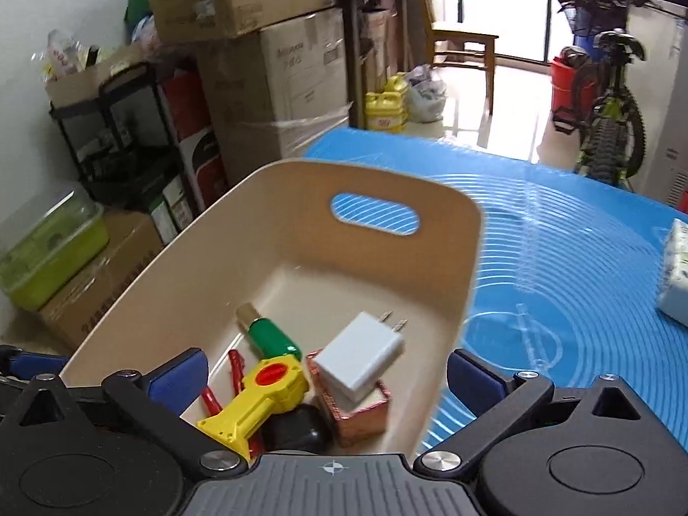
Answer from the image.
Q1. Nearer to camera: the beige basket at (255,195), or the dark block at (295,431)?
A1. The dark block.

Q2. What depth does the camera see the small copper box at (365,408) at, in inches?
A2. 8.4 inches.

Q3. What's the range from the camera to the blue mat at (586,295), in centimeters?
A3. 32.4 centimeters.

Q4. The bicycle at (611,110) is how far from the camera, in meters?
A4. 0.693 meters.

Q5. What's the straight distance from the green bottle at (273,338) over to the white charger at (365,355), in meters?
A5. 0.107 meters.

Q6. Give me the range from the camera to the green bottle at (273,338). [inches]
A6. 11.7 inches.

